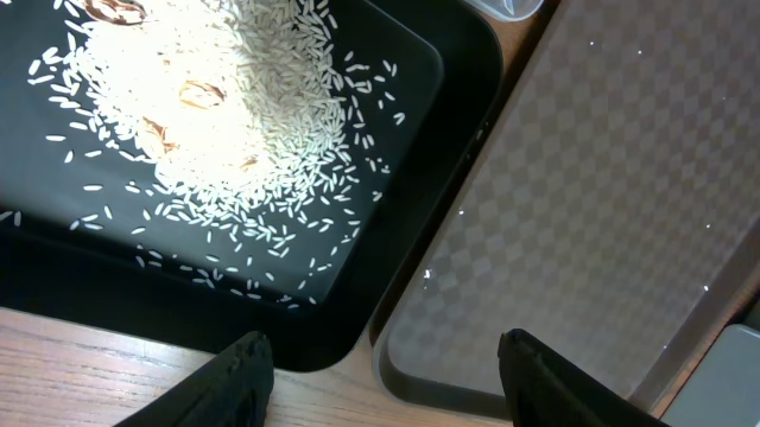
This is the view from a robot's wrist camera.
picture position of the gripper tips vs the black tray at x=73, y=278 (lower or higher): lower
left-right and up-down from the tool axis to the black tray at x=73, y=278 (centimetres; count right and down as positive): -13.9, 2.9
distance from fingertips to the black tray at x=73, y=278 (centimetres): 15.8
